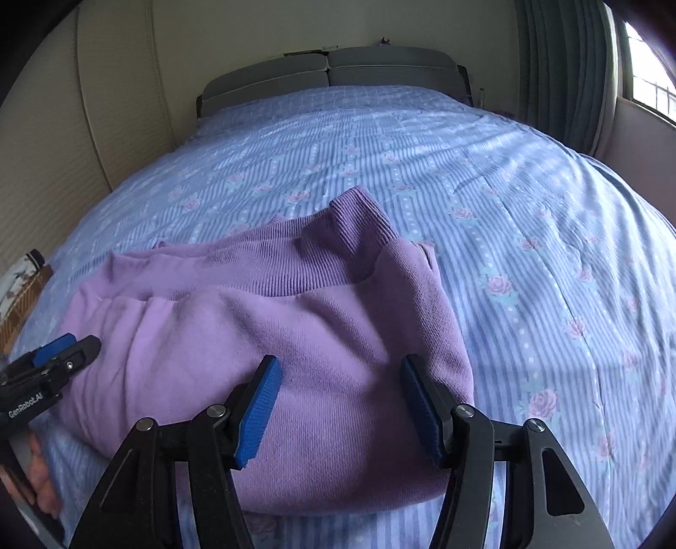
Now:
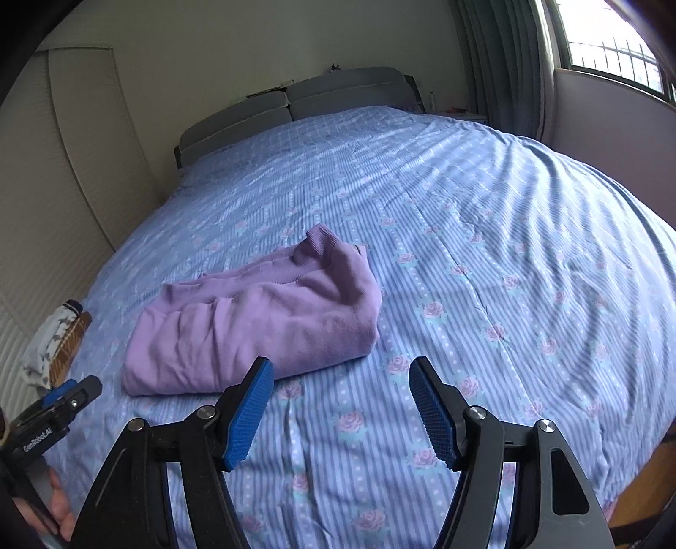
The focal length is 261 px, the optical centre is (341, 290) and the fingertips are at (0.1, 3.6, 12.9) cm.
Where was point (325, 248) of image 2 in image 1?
[363, 241]
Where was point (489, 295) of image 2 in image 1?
[609, 381]
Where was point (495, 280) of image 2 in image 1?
[616, 354]
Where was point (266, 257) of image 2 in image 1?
[254, 232]
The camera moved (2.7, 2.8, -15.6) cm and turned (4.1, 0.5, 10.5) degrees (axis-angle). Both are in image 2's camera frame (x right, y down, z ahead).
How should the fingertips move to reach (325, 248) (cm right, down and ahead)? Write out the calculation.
In image 1: (363, 241)
Lens distortion: small
Without the rotation = (363, 241) rotated by (-4.1, -0.5, -10.5) degrees = (353, 257)
Shift in x = 353 - 325 = 28 px
Pixels from centre = 353 - 341 = 12 px
Depth = (focal length * move right - pixels from centre * move ahead) / shift = (261 * 2.7 - 12 * (-15.6)) / 28 = (704.7 - (-187.2)) / 28 = 891.9 / 28 = 31.9 cm
Right of the camera = (x - centre x) * depth / focal length = (325 - 341) * 31.9 / 261 = -2.0 cm
Down from the camera = (y - centre y) * depth / focal length = (248 - 290) * 31.9 / 261 = -5.1 cm
Offset = (right, down, depth) - fingertips = (-2.0, -5.1, 31.9) - (0.1, 3.6, 12.9) = (-2.1, -8.7, 19.0) cm
Between the fingers? no
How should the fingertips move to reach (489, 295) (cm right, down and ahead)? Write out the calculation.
In image 1: (609, 381)
Lens distortion: too large to triangulate
Depth by eye ~ 24.7 cm
Right of the camera ~ 15.8 cm
Down from the camera ~ 0.5 cm
Offset = (right, down, depth) - fingertips = (15.8, 0.5, 24.7) - (0.1, 3.6, 12.9) = (15.7, -3.1, 11.8) cm
Between the fingers? no
